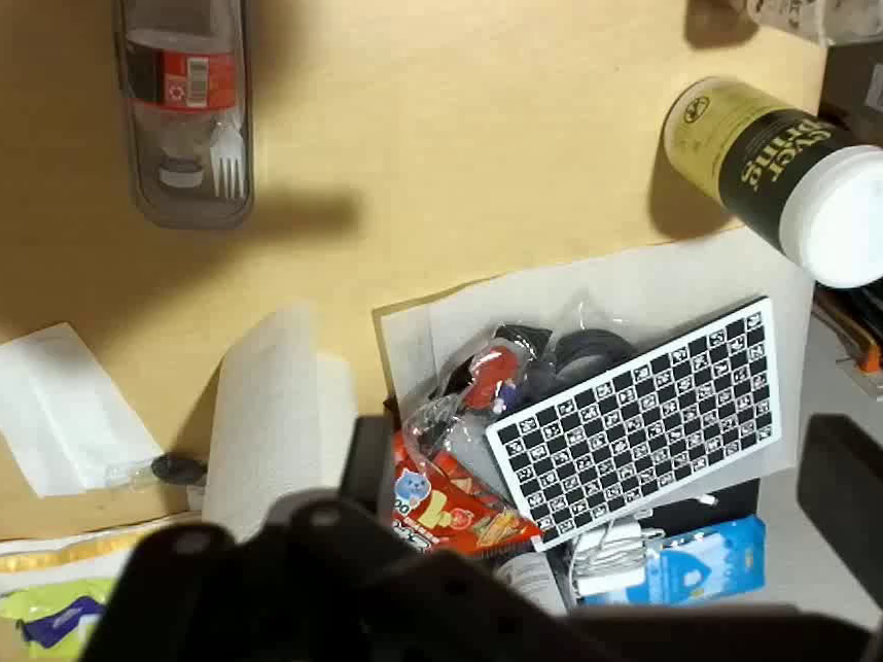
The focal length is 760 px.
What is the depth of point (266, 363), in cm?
61.4
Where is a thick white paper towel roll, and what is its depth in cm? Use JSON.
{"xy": [285, 402], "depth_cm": 58.4}
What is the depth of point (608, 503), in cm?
77.7
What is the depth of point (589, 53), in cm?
57.5
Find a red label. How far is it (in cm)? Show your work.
Position in the image: (198, 88)
Opposite edges: (162, 81), (236, 81)
Span in the image = 236 - 162 = 74 px
True span ≈ 4.6 cm
Distance from the camera = focal length · true span / span in the image = 760 · 4.6 / 74 = 47.2 cm
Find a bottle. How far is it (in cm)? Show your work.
Position in the image: (180, 43)
Opposite edges: (125, 116), (247, 109)
Span in the image = √((247 - 125)² + (116 - 109)²) = 122 px
True span ≈ 7.6 cm
Distance from the camera = focal length · true span / span in the image = 760 · 7.6 / 122 = 47.3 cm
